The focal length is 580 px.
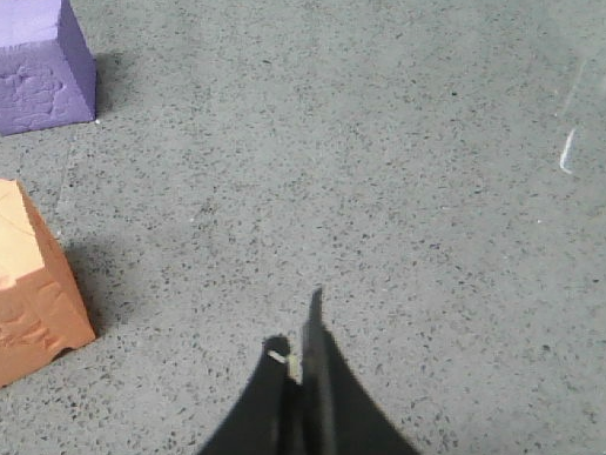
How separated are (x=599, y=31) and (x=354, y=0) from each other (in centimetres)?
16.9

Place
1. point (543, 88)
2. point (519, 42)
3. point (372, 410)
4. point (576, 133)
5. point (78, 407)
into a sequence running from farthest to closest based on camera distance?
point (519, 42) > point (543, 88) > point (576, 133) > point (78, 407) > point (372, 410)

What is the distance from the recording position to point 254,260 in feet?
0.947

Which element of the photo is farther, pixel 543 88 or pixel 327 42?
pixel 327 42

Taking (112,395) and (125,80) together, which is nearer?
(112,395)

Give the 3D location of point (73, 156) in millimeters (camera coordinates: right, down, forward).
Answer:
(-137, -42, 344)

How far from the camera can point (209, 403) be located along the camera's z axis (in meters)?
0.243

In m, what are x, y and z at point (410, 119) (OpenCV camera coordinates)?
(0.064, -0.065, 0.348)

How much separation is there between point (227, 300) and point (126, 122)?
153 mm

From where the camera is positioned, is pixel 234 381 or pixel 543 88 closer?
pixel 234 381

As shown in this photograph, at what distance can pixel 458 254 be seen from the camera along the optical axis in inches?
11.16

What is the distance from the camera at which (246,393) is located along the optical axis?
0.090m

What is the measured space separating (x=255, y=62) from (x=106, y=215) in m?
0.153

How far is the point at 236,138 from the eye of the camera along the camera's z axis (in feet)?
1.138

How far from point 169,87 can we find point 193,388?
214 mm

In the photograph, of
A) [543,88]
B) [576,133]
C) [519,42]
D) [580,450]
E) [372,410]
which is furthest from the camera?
[519,42]

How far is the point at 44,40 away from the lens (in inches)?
12.53

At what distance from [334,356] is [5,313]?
173mm

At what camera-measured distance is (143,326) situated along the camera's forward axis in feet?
0.881

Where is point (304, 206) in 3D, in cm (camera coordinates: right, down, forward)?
(0.1, -1.1, 30.9)

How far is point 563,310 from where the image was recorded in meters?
0.261

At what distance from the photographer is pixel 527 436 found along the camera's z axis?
22.8 centimetres

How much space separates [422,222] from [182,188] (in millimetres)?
132
